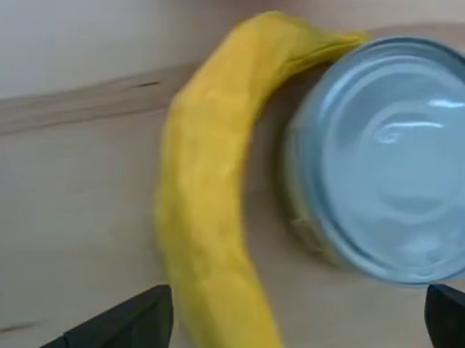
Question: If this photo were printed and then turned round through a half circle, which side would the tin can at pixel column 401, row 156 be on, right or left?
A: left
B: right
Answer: A

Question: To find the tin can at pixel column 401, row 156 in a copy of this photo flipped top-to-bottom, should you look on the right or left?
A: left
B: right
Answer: B

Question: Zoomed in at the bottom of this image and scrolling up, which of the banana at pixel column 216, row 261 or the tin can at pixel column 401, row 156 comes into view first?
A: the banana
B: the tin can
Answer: A

